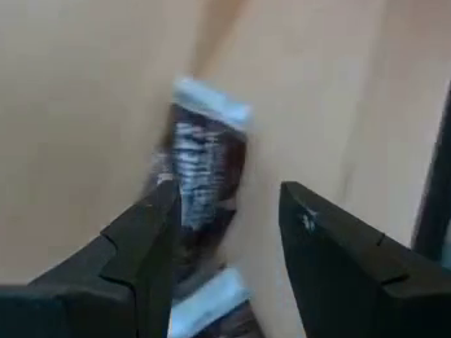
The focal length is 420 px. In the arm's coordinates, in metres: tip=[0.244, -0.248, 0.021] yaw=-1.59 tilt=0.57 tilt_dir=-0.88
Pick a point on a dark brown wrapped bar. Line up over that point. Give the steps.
Dark brown wrapped bar: pixel (200, 172)
Going straight down, the gripper lands at: (197, 193)
Offset right in the image ≈ 0.001 m
Offset up in the image ≈ 0.006 m
Image right, in the arm's axes = (cos(yaw), sin(yaw)) = (cos(-1.59), sin(-1.59)) = (-0.019, -1.000)
Image up, in the arm's axes = (-sin(yaw), cos(yaw)) = (1.000, -0.019)
Move = offset right × image right + offset up × image up = 0.001 × (-0.019, -1.000) + 0.006 × (1.000, -0.019) = (0.006, -0.001) m
Target = tip + move = (0.244, -0.248) + (0.006, -0.001) = (0.250, -0.249) m
Length of the move = √(0.006² + (-0.001)²) = 0.006 m
Lined up already (within 0.02 m)? 0.006 < 0.02, so yes
